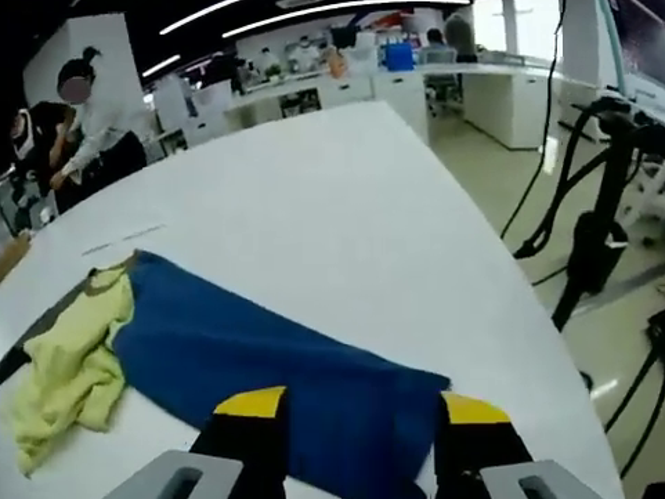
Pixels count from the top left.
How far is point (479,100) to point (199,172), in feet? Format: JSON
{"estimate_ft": 9.5}
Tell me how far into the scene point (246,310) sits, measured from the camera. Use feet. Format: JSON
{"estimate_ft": 0.8}
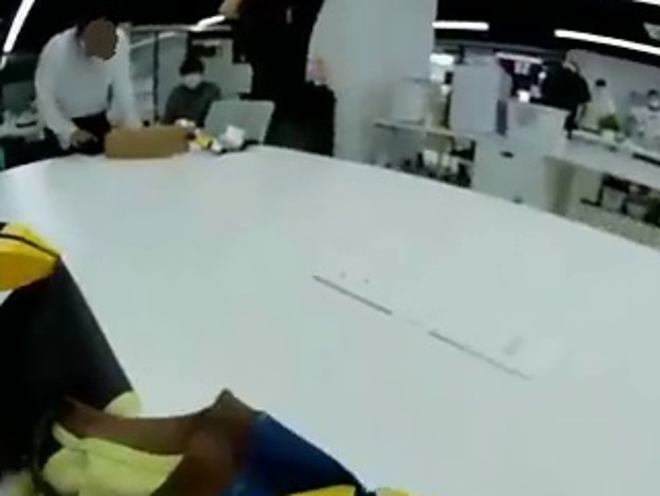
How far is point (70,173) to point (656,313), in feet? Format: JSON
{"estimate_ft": 4.9}
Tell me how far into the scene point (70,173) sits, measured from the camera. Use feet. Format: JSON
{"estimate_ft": 3.9}
